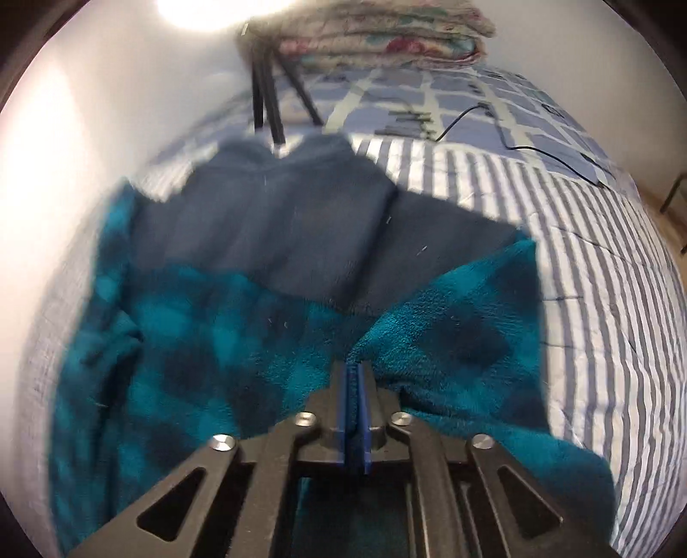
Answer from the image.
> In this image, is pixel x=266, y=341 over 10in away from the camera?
no
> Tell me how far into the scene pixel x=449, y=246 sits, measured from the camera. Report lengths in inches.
about 6.4in
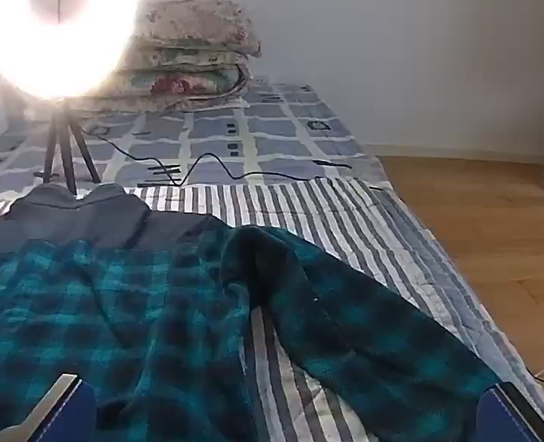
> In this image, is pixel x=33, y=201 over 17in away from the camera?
yes
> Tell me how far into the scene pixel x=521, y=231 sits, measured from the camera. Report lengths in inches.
about 53.9in
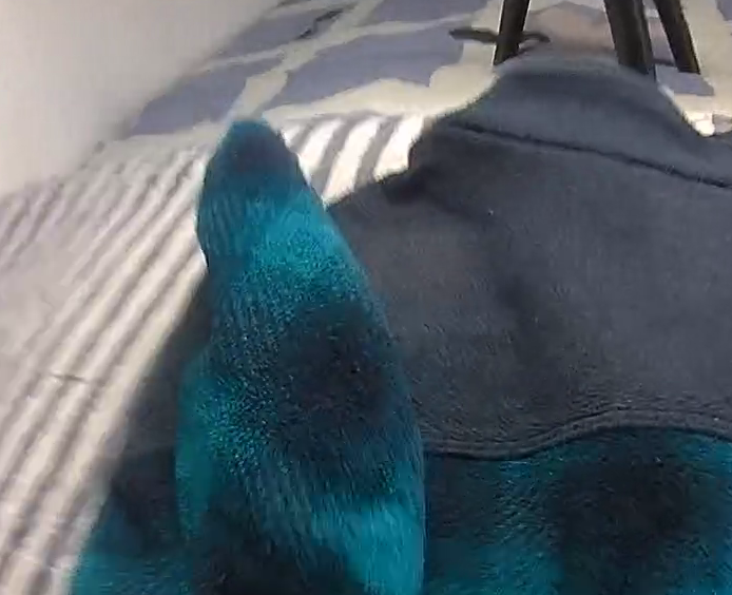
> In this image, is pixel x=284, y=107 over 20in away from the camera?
no
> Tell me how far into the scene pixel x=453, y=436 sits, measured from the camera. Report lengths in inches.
about 5.7in
